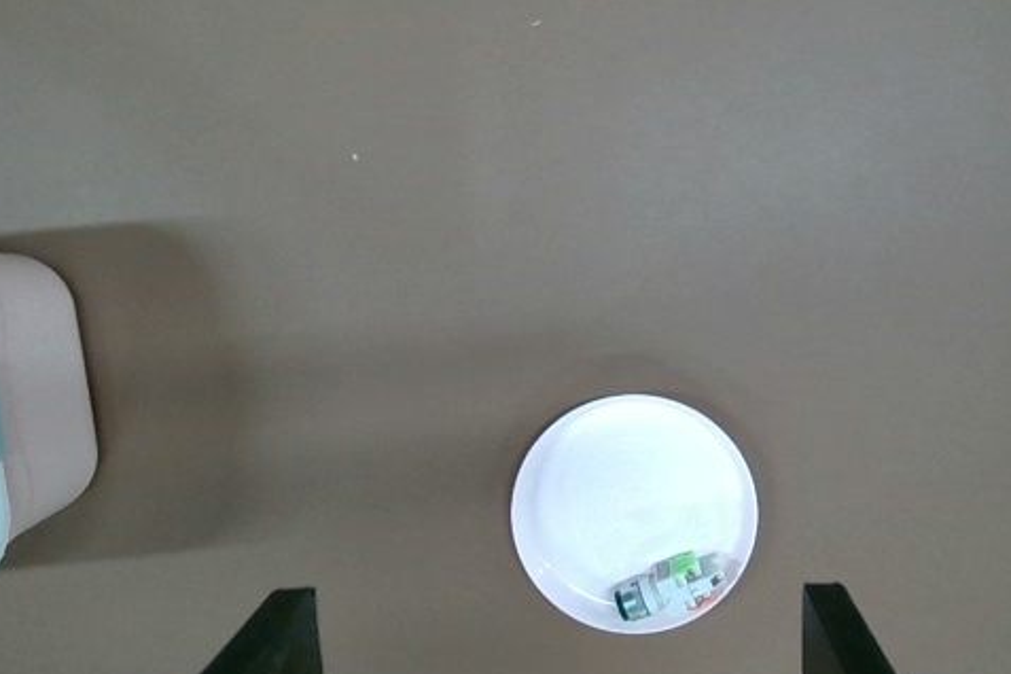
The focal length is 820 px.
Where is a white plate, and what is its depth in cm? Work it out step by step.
Pixel: (600, 501)
Opposite edges: (511, 515), (757, 515)
Size in the image = 757 − 511 = 246 px
Actual size ≈ 18.5 cm
Distance = focal length × actual size ÷ size in the image = 820 × 18.5 ÷ 246 = 61.7 cm
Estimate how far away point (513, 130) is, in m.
0.61
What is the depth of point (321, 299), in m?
0.62
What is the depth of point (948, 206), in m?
0.61
